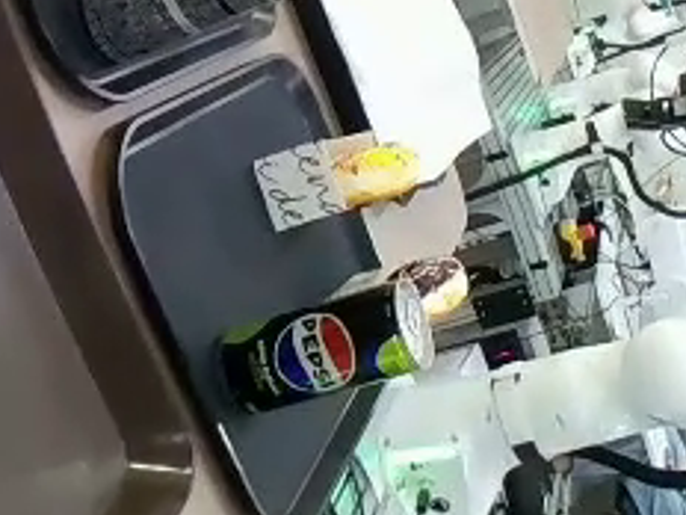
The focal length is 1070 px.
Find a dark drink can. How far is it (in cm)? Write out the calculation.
Location: (365, 338)
Opposite edges: (229, 375), (428, 320)
Span in pixels = sqrt((428 - 229)**2 + (375 - 320)**2) = 206 px
Physical span ~ 11.8 cm
Depth = focal length * physical span / span in pixels = 1070 * 11.8 / 206 = 61.3 cm
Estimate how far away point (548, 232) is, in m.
2.835
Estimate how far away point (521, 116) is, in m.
2.717
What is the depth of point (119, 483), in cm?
47.4
